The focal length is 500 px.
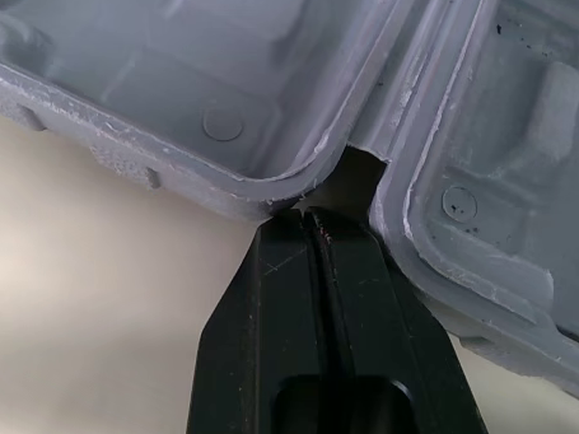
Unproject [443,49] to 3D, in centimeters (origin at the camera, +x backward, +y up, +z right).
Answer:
(-9.4, 3.2, 2.9)

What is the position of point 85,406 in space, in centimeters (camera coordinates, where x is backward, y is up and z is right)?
(-8.8, -3.3, -3.6)

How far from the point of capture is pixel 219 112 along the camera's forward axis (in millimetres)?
99

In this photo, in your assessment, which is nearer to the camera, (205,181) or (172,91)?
(205,181)

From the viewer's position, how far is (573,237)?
0.357 ft

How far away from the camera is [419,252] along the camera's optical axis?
0.250ft

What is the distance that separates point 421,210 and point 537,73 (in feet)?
0.204

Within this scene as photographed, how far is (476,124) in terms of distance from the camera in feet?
0.354

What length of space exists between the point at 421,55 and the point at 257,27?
0.035 meters

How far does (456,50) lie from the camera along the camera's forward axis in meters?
0.094

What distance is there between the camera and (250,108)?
0.330 feet

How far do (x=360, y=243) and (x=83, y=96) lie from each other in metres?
0.058

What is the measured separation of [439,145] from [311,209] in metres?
0.024

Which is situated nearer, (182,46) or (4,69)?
(4,69)

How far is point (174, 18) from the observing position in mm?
103

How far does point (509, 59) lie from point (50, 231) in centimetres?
10.7

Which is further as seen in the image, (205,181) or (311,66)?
(311,66)

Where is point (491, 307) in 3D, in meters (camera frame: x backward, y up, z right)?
(-0.078, -0.014, 0.030)

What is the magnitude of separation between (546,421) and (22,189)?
4.29 inches

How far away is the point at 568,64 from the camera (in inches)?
4.75

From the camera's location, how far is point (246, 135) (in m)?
0.098
